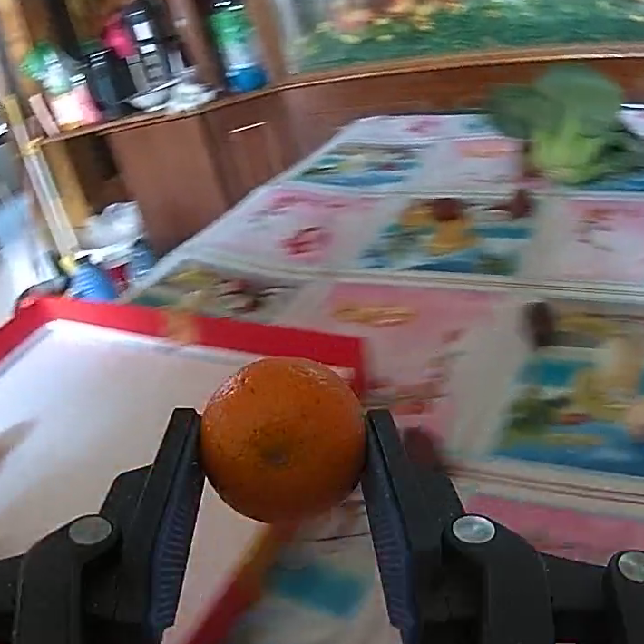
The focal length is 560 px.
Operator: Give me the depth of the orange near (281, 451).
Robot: The orange near (281, 451) sits about 10.2 cm away.
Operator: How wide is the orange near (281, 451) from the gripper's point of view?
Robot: About 3.2 cm.
